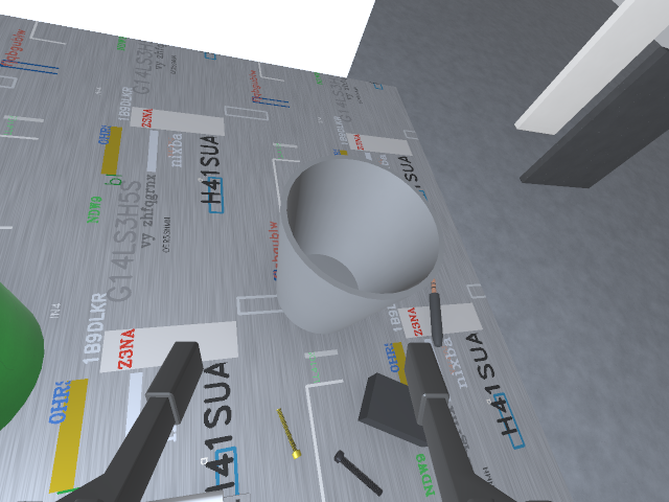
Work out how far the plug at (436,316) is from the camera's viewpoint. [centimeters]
approx. 26 centimeters
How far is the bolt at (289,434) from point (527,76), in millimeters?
approx. 2563 millimeters
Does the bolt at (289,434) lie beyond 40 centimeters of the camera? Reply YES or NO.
NO
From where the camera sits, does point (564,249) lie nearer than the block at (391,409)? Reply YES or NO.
NO
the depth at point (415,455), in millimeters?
approx. 208 millimeters
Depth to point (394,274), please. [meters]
approx. 0.21 meters
